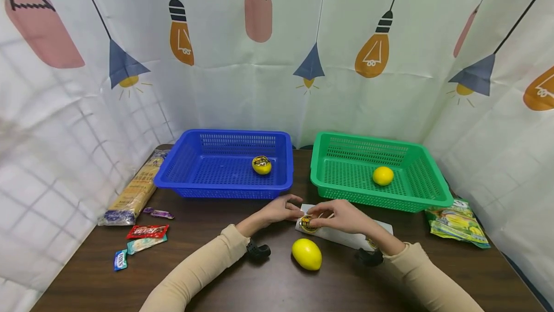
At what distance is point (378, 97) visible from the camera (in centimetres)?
67.4

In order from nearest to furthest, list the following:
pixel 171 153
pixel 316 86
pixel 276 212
pixel 276 212 < pixel 171 153 < pixel 316 86

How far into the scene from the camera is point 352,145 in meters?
0.735

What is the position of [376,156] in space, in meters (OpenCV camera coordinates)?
(0.347, 0.002, 0.742)

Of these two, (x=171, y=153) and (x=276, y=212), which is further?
(x=171, y=153)

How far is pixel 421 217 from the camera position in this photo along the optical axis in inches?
23.81

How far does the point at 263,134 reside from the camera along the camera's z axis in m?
0.734

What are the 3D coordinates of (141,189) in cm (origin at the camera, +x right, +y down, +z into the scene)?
(-37.6, 10.4, 60.1)

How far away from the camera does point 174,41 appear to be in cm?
60.7

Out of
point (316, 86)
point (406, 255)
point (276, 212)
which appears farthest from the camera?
point (316, 86)

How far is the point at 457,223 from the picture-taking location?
21.38 inches

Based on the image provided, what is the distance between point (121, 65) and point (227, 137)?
35.9 centimetres

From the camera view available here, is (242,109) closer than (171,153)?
No

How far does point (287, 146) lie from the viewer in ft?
2.175

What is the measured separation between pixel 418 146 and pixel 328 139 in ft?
0.913

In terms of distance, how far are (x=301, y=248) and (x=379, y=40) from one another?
60.8cm

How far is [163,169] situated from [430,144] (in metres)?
0.930

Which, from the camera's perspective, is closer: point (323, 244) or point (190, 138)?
point (323, 244)

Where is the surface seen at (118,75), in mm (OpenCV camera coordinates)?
(-426, -239, 579)

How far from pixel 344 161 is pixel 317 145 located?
0.161m

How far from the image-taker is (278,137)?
727mm

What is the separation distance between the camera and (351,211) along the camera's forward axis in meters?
0.445

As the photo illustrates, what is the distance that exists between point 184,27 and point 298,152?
540mm
